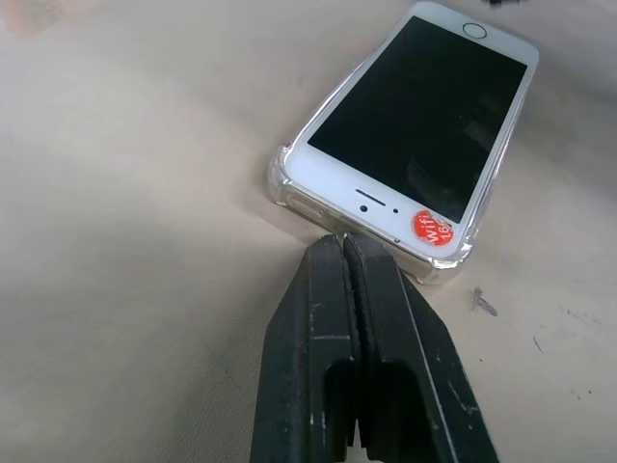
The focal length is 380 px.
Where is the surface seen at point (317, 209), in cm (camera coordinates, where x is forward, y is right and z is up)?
(10.7, 0.3, 0.7)

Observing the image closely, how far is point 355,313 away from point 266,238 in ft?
0.157

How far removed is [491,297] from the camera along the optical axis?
10.8 centimetres

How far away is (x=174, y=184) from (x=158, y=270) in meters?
0.027

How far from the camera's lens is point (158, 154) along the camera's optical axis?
11.4 centimetres

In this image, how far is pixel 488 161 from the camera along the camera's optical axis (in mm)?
121

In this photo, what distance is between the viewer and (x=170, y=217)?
0.105m

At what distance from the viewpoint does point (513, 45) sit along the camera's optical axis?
0.156m

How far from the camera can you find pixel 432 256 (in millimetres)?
101

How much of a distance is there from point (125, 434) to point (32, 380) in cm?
2.4

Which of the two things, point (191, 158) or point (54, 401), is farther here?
point (191, 158)

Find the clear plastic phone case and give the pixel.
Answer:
(285, 184)

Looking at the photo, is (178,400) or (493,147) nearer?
(178,400)

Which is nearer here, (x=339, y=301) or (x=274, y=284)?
(x=339, y=301)

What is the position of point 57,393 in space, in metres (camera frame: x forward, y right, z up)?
(0.081, -0.055, -0.035)

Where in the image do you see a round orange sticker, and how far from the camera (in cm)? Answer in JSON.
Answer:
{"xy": [432, 229], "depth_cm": 10.6}

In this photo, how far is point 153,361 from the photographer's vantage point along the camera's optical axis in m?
0.087

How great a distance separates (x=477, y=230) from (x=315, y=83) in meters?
0.077

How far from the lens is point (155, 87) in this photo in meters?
0.126
